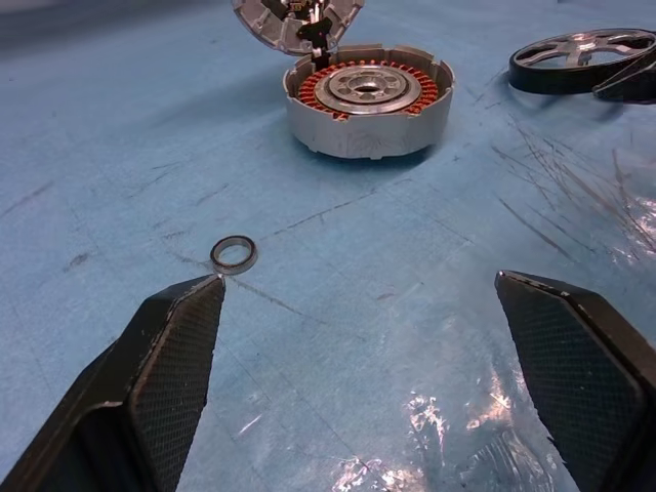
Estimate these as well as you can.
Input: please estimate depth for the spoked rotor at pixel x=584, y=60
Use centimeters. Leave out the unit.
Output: 23.5
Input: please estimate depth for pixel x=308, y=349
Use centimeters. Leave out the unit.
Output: 14.6
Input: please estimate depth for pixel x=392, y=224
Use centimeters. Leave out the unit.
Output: 18.8
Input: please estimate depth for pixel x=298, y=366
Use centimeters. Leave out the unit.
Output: 14.1
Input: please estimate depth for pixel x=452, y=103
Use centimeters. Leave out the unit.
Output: 26.6
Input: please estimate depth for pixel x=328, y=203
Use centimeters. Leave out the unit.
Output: 20.0
